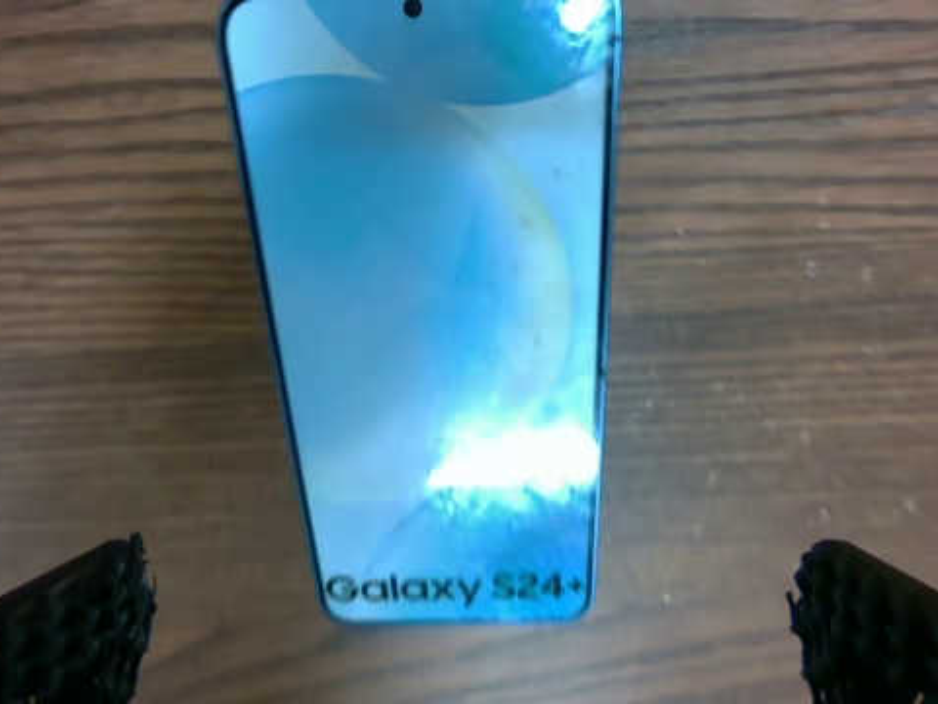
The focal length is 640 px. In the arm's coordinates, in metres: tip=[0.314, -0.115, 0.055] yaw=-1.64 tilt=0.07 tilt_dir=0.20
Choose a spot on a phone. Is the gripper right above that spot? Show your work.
Phone: pixel (425, 294)
Spot straight below the gripper: (457, 405)
Offset right in the image ≈ -0.007 m
Offset up in the image ≈ 0.027 m
Image right, in the arm's axes = (cos(yaw), sin(yaw)) = (cos(-1.64), sin(-1.64)) = (-0.069, -0.998)
Image up, in the arm's axes = (-sin(yaw), cos(yaw)) = (0.998, -0.069)
Move = offset right × image right + offset up × image up = -0.007 × (-0.069, -0.998) + 0.027 × (0.998, -0.069) = (0.027, 0.005) m
New position = tip + move = (0.314, -0.115) + (0.027, 0.005) = (0.341, -0.110) m
Length of the move = √(0.027² + 0.005²) = 0.027 m
Lined up (within 0.02 m)? 0.027 ≥ 0.02, so no
